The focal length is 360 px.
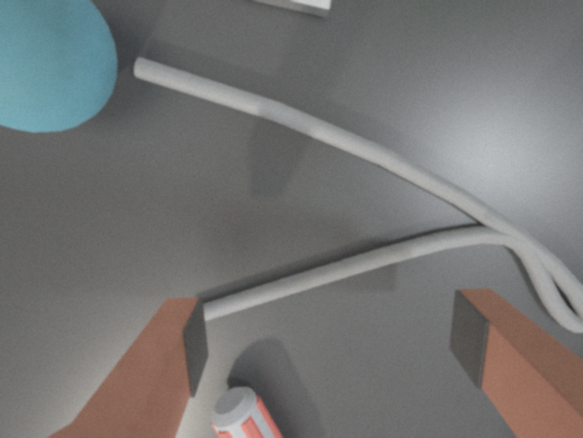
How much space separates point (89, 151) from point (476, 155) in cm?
13.5

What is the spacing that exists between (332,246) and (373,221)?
18 mm

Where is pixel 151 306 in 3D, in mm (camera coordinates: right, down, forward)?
(-55, 34, 143)

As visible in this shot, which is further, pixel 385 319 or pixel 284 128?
pixel 385 319

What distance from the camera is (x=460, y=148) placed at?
126 millimetres

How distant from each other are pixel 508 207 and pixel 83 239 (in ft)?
0.516

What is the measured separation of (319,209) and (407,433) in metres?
0.110

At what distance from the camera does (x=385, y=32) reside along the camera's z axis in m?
0.116

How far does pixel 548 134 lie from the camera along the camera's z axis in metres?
0.124

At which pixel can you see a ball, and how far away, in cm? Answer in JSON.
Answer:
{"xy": [54, 64], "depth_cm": 8.6}

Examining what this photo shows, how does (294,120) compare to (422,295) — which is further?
(422,295)

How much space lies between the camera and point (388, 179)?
0.129 metres

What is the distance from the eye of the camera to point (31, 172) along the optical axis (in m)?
0.129

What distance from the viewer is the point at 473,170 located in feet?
0.419

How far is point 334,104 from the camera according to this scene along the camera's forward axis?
122 millimetres

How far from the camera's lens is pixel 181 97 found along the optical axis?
0.399 feet

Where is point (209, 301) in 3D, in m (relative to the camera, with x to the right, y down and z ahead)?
(-0.032, 0.032, 0.142)
